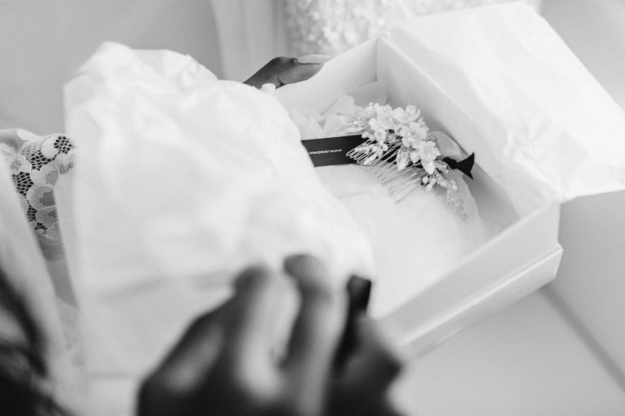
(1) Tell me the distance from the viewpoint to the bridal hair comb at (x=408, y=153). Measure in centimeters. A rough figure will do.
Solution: Around 50cm
